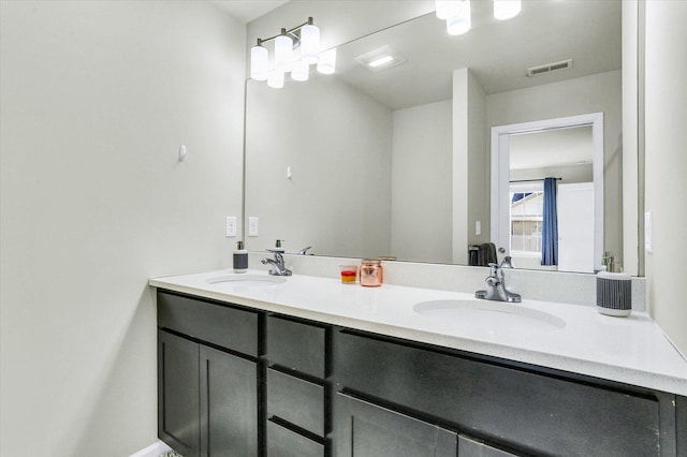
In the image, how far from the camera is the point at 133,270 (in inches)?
64.3

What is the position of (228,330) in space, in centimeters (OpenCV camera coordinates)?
(-46, 41, 134)

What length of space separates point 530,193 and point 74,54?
1.96m

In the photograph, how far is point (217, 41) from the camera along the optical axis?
6.69 feet

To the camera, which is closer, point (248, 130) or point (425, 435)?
point (425, 435)

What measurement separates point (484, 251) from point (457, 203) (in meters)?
0.23

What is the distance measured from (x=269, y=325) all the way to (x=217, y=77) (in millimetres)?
1582

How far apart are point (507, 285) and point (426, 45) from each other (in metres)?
1.10

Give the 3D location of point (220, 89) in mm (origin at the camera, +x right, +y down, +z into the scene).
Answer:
(-747, -845, 2047)

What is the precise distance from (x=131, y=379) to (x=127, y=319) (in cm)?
29

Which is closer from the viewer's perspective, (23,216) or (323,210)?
(23,216)

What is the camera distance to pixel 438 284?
1463 millimetres

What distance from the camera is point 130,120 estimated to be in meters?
1.62

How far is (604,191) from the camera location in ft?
3.88

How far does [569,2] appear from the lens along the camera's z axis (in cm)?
123

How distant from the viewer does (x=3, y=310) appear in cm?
125

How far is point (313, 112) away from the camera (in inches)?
77.0

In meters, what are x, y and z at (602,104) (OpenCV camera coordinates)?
(0.91, -0.44, 1.18)

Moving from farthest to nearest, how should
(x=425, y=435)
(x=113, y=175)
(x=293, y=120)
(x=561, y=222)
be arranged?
(x=293, y=120)
(x=113, y=175)
(x=561, y=222)
(x=425, y=435)

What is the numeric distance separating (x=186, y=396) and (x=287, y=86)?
1.76m

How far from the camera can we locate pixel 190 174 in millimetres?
1884

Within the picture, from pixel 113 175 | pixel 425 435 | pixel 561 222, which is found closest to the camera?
pixel 425 435
